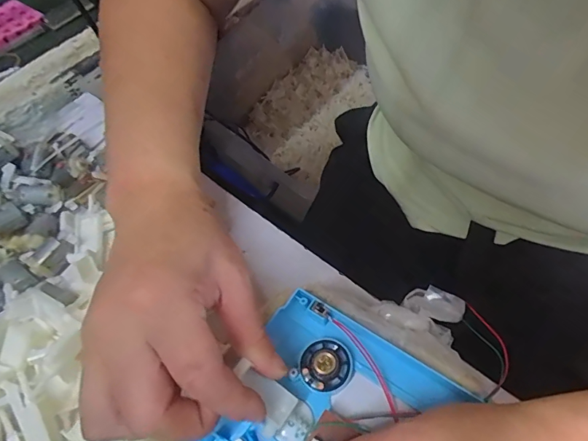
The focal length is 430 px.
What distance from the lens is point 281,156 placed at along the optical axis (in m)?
1.00

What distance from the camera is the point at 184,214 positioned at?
0.23 meters

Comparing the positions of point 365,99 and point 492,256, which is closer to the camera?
point 492,256

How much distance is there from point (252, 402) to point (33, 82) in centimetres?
37.2

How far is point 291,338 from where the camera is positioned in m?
0.26

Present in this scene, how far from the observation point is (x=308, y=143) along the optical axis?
1029 millimetres

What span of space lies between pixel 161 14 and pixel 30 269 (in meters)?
0.20

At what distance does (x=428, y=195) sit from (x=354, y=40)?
0.82m

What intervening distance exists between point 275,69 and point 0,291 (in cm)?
85.5

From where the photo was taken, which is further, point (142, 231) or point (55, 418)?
point (55, 418)

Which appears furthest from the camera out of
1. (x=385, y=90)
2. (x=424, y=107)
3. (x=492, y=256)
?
(x=492, y=256)

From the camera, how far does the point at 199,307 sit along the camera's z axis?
198 millimetres

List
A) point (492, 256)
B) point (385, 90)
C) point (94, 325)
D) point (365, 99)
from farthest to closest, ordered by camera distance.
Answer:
point (365, 99), point (492, 256), point (385, 90), point (94, 325)

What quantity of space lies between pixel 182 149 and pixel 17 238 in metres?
0.16

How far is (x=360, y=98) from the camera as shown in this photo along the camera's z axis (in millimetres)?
1095

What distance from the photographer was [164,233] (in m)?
0.22

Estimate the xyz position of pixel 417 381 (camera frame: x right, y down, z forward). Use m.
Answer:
(0.071, 0.092, 0.237)

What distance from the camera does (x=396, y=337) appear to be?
9.74 inches

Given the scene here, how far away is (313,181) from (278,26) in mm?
354

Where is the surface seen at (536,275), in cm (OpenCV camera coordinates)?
(21.0, 4.8, 35.0)

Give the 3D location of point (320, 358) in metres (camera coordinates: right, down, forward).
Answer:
(0.016, 0.078, 0.241)

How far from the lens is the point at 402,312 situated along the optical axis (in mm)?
264
